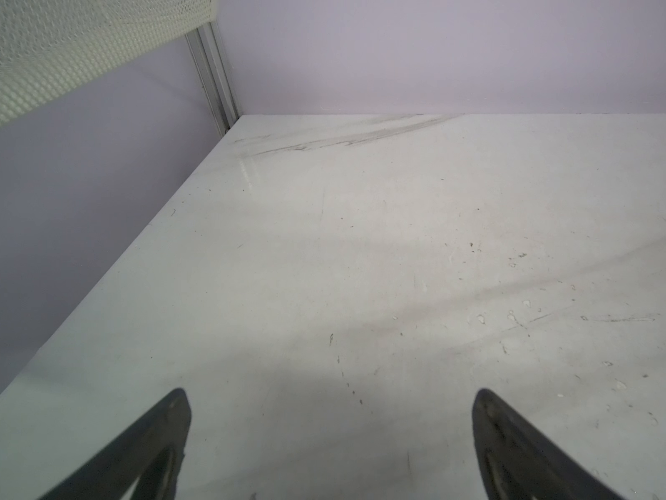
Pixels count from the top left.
depth of the spot at (654,140)
In cm, please. Reply in plain English. -> The camera is separated from the spot at (654,140) by 28.6 cm.
What's the distance from my viewpoint to the spot at (369,331) (cm)? Reply in plain English. -> The image puts the spot at (369,331) at a depth of 18.2 cm.
what is distance of the spot at (305,431) to the camera
In cm, please. Reply in plain English. -> From the viewpoint of this photo, the spot at (305,431) is 14.9 cm away.
How far back from the lens is the spot at (296,259) (cm)? Reply in plain English. -> The spot at (296,259) is at a depth of 22.9 cm.
distance camera the spot at (538,451)
In cm, please. Reply in plain English. -> The spot at (538,451) has a depth from the camera of 6.8 cm.
What's the range from the camera to the spot at (73,425) (cm)? Reply in plain English. -> The distance from the camera to the spot at (73,425) is 16.4 cm.
Camera-to-spot at (384,411) range (cm)? Reply in plain English. -> Measured from the camera, the spot at (384,411) is 15.2 cm away.
The spot at (296,259) is how far from the spot at (538,451) (cm)? Reply in plain English. -> The estimated distance from the spot at (296,259) to the spot at (538,451) is 18.4 cm.
